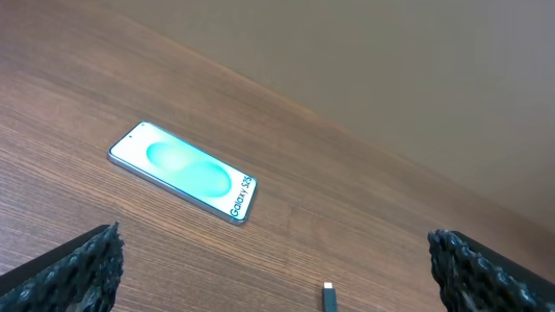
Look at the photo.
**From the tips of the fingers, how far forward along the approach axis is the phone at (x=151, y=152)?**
22 cm or so.

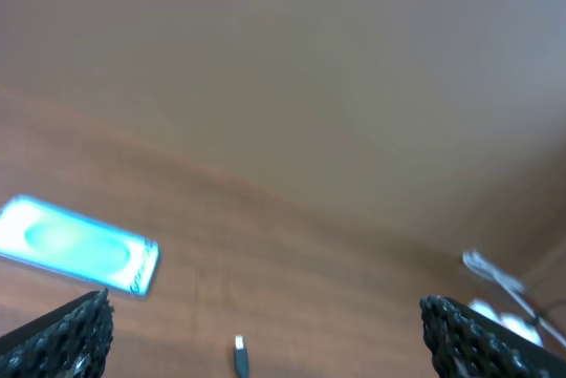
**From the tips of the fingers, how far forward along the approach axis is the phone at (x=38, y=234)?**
19 cm or so.

